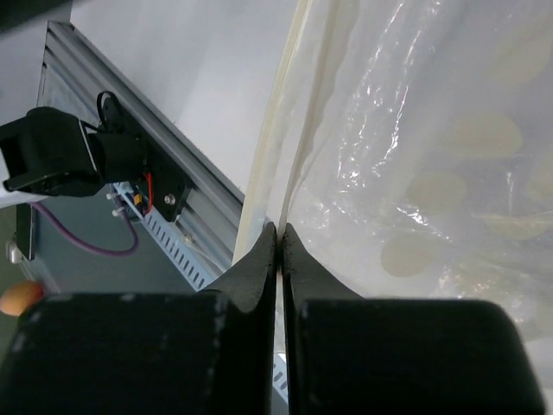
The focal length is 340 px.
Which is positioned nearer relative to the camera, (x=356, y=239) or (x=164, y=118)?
(x=356, y=239)

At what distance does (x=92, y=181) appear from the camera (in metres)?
0.358

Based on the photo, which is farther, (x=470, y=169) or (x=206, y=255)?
(x=206, y=255)

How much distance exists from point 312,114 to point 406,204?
10.6cm

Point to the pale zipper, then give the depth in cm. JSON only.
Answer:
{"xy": [289, 121], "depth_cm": 29.7}

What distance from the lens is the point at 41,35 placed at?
545 mm

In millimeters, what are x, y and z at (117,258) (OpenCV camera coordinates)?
(-245, 74, 504)

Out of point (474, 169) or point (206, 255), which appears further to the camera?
point (206, 255)

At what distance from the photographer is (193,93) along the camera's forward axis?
0.373 metres

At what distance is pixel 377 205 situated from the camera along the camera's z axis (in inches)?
10.67

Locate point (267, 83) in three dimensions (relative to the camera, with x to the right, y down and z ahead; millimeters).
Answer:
(-12, -118, 315)

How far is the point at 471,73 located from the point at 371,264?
159mm

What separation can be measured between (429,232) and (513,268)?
58 millimetres

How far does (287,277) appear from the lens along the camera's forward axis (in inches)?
3.81

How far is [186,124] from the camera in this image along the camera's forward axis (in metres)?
0.385

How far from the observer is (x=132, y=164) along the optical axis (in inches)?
15.65

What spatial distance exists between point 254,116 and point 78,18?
37.5 cm

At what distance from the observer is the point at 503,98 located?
215 millimetres
